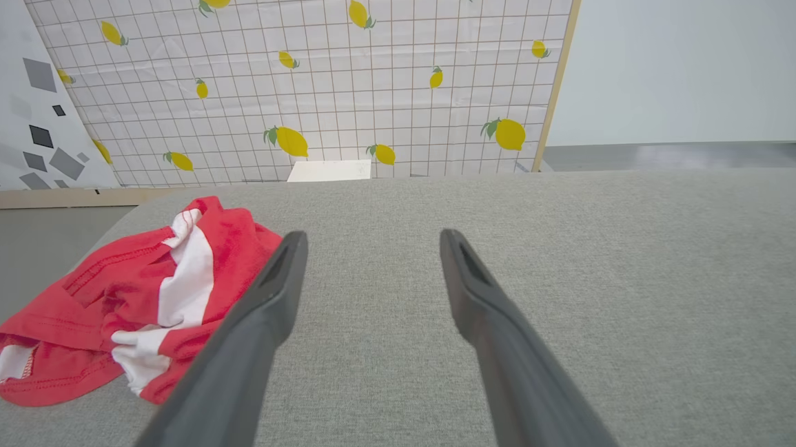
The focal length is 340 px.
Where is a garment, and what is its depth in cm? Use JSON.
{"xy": [129, 314], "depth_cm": 20.6}
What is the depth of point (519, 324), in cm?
7.1
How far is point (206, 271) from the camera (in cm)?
22.7
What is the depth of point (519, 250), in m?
0.30
